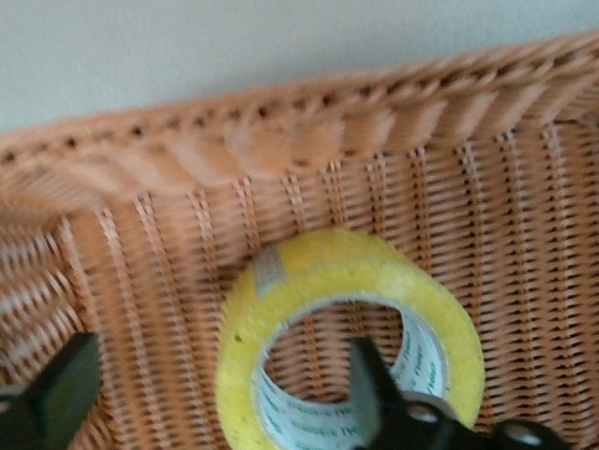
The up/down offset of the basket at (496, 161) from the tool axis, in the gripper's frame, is 6.8 centimetres up.
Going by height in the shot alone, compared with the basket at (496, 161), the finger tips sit lower.
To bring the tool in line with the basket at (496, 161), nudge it right.
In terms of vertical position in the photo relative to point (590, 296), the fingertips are further down.
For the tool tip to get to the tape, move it 2.2 centimetres to the right, 5.1 centimetres down and 4.1 centimetres forward.
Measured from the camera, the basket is 23.7 centimetres away.
